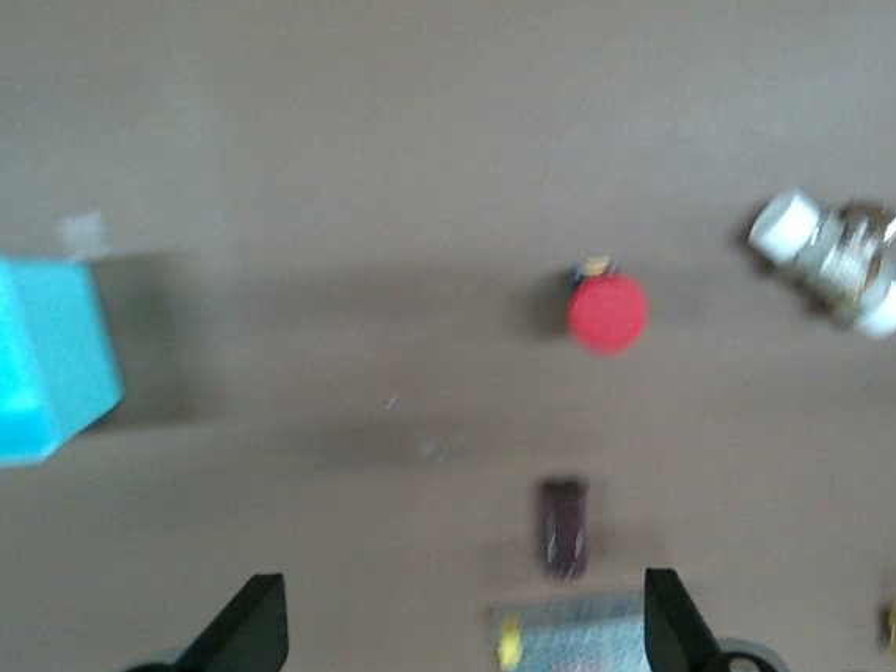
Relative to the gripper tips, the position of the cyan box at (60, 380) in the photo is higher.
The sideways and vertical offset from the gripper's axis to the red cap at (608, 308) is 61 millimeters right and 73 millimeters up.
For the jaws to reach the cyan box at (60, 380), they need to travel 241 millimeters left, 33 millimeters up and 178 millimeters forward.
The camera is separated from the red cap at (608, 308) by 307 millimeters.
